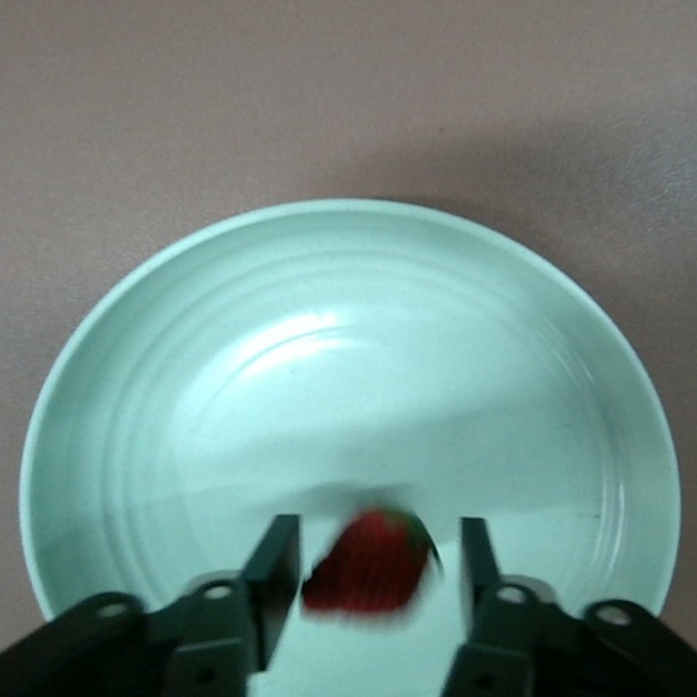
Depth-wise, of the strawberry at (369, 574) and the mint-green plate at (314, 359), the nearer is the strawberry.
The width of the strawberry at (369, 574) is 2.4 cm.
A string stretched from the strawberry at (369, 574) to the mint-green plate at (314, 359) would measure 6.9 cm.
